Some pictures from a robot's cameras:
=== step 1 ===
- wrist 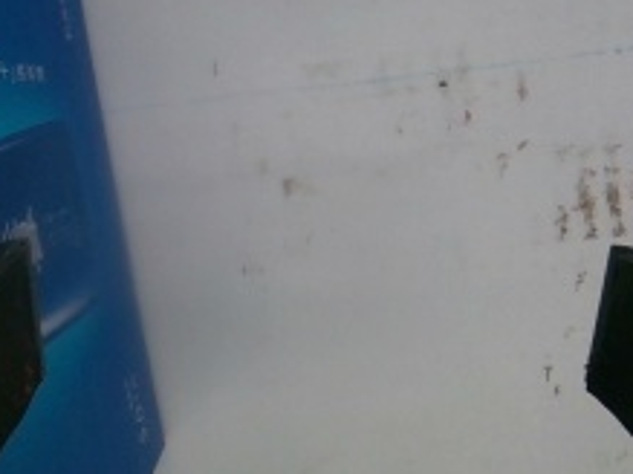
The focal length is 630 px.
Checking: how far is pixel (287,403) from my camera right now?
29.7 centimeters
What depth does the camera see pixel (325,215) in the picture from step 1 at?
27.5 centimeters
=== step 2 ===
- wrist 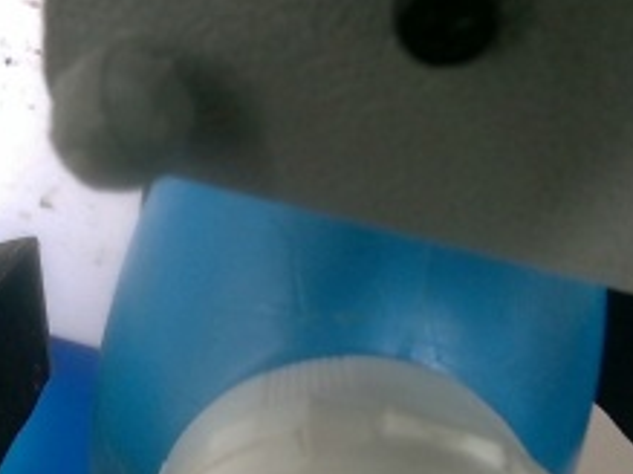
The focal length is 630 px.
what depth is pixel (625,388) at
10.9 centimeters
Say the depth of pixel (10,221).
32.9 centimeters
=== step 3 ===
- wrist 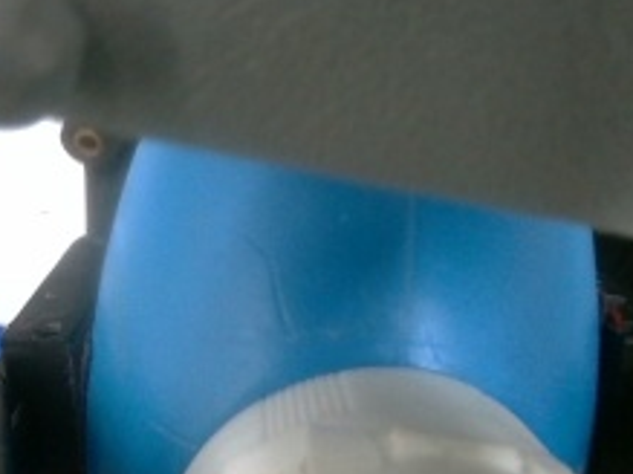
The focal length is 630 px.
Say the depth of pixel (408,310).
6.5 centimeters
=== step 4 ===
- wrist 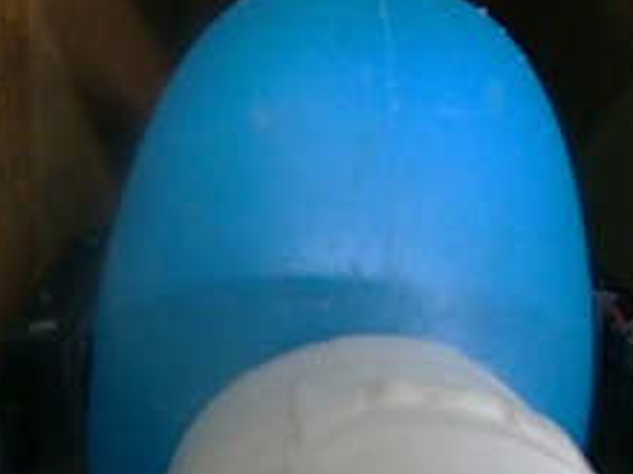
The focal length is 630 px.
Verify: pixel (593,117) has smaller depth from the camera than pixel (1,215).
No
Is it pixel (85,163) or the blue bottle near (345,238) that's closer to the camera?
The blue bottle near (345,238)
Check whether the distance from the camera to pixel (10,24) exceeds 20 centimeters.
No
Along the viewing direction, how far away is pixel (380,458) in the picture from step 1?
30.4 centimeters
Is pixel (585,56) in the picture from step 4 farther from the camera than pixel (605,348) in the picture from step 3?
Yes
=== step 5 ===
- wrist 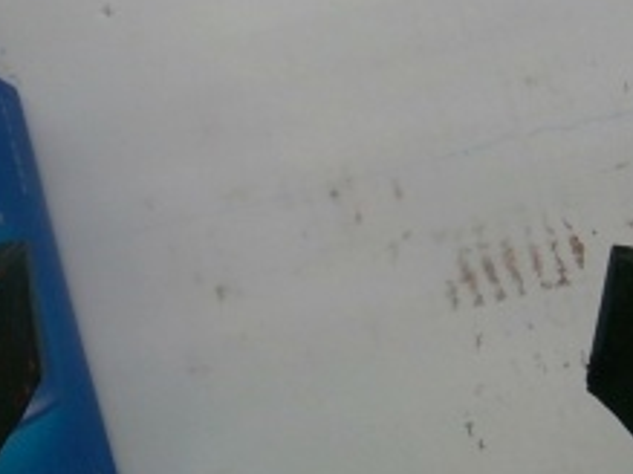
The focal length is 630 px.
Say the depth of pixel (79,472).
26.8 centimeters
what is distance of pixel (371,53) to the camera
31.9 centimeters
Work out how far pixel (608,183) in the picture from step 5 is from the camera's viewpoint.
32.9 centimeters
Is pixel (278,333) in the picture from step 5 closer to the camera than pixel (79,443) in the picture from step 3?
No
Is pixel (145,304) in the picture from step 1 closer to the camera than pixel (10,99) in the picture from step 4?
No
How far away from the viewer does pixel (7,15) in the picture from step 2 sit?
29.9 centimeters
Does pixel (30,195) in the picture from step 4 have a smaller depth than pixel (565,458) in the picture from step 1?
Yes
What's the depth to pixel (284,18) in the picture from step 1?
25.5 centimeters
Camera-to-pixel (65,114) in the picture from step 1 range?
21.7 centimeters
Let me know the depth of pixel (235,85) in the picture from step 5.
31.5 centimeters
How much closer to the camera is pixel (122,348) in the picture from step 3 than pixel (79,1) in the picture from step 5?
23.8 centimeters
